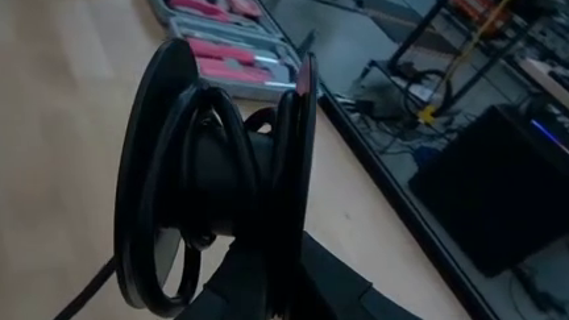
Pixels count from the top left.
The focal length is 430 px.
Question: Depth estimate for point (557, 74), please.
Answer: 224.7 cm

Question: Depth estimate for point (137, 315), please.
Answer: 27.4 cm

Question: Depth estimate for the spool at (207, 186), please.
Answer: 10.7 cm

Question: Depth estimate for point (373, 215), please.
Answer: 51.0 cm

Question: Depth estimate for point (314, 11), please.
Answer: 340.8 cm

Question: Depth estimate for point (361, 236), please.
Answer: 46.9 cm

